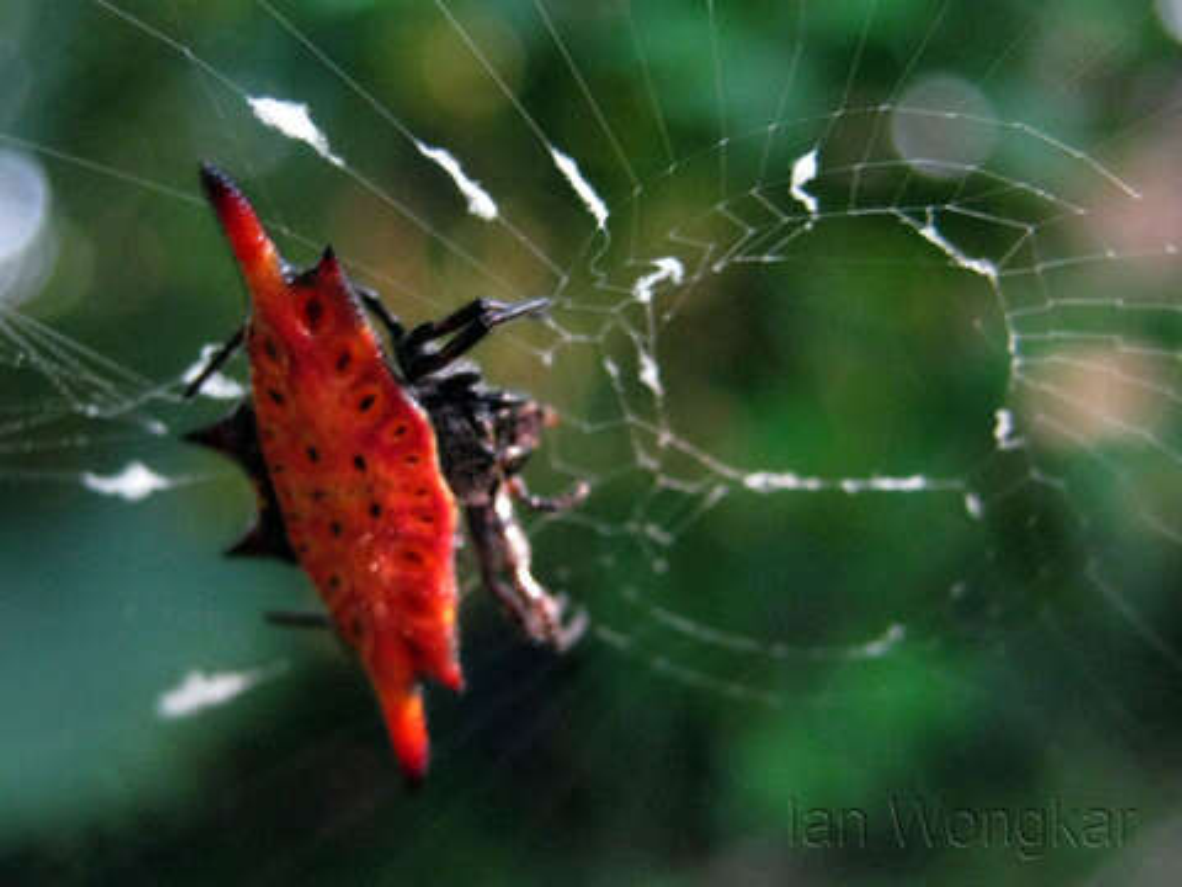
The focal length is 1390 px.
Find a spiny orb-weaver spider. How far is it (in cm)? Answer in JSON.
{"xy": [382, 466], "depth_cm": 2.6}
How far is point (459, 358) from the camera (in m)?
0.028
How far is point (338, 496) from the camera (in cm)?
2.7
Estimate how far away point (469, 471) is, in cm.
2.9
